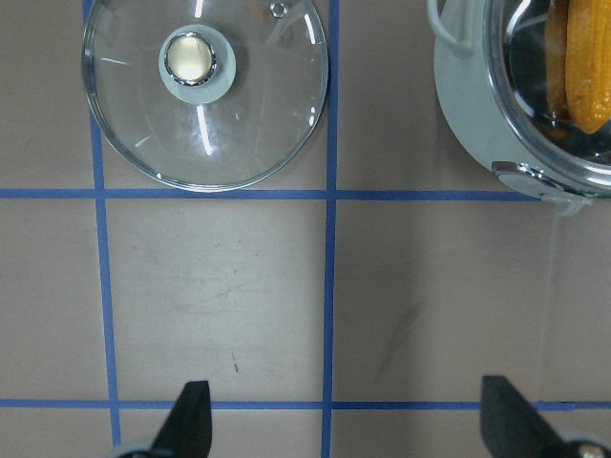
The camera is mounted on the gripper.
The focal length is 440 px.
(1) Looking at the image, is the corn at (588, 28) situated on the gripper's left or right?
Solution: right
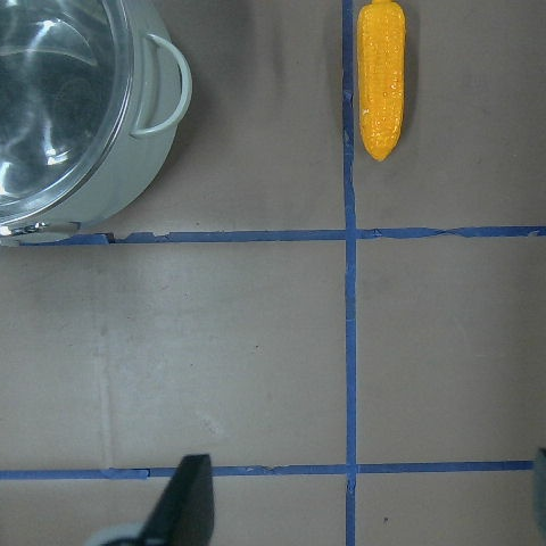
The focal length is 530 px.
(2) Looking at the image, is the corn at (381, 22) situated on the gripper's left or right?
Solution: right
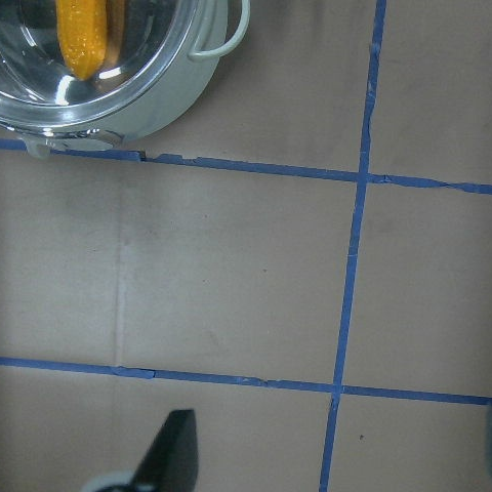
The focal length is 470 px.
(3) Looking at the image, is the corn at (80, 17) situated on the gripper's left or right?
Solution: left
